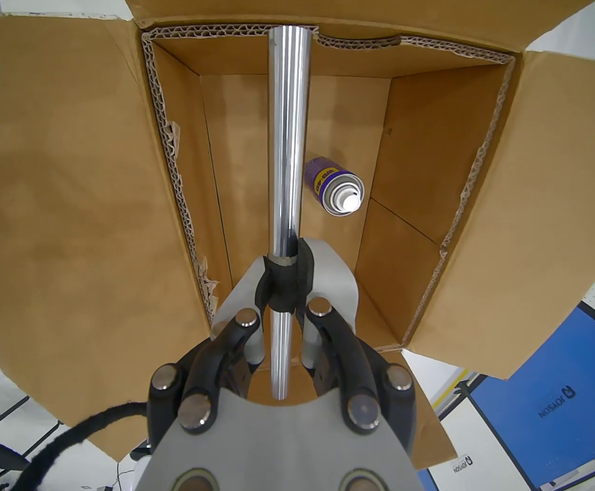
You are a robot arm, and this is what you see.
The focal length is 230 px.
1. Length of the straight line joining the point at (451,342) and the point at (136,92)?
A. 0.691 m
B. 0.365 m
B
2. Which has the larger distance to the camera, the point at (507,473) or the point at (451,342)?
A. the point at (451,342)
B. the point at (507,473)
B
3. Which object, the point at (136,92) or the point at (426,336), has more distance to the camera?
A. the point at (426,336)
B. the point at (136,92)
A
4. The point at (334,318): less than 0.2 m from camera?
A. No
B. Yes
B
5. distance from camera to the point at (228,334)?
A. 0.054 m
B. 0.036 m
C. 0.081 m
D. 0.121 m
C
